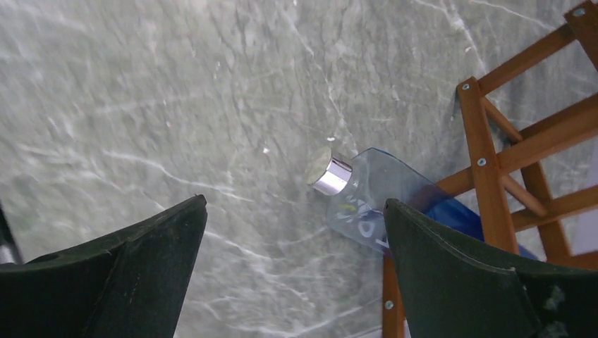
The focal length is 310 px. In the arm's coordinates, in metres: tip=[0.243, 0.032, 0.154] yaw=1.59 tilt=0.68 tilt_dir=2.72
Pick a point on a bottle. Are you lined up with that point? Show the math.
Bottle: at (364, 179)
Going straight down, the gripper lands at: (247, 147)
Offset right in the image ~ 0.080 m
Offset up in the image ~ -0.017 m
Image right, in the arm's axes = (cos(yaw), sin(yaw)) = (cos(1.59), sin(1.59)) = (-0.019, 1.000)
Image up, in the arm's axes = (-sin(yaw), cos(yaw)) = (-1.000, -0.019)
Move = offset right * image right + offset up * image up = 0.080 * (-0.019, 1.000) + (-0.017) * (-1.000, -0.019) = (0.015, 0.080) m
Goal = tip + move = (0.243, 0.032) + (0.015, 0.080) = (0.258, 0.112) m
Distance to move = sqrt(0.015**2 + 0.080**2) = 0.081 m
Lined up (within 0.02 m)? 0.081 >= 0.02, so no
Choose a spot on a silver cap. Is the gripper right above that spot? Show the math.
Silver cap: at (328, 170)
Going straight down, the gripper lands at: (247, 147)
Offset right in the image ~ 0.047 m
Offset up in the image ~ -0.004 m
Image right, in the arm's axes = (cos(yaw), sin(yaw)) = (cos(1.59), sin(1.59)) = (-0.019, 1.000)
Image up, in the arm's axes = (-sin(yaw), cos(yaw)) = (-1.000, -0.019)
Move = offset right * image right + offset up * image up = 0.047 * (-0.019, 1.000) + (-0.004) * (-1.000, -0.019) = (0.003, 0.047) m
Goal = tip + move = (0.243, 0.032) + (0.003, 0.047) = (0.246, 0.079) m
Distance to move = sqrt(0.003**2 + 0.047**2) = 0.047 m
Lined up (within 0.02 m)? 0.047 >= 0.02, so no
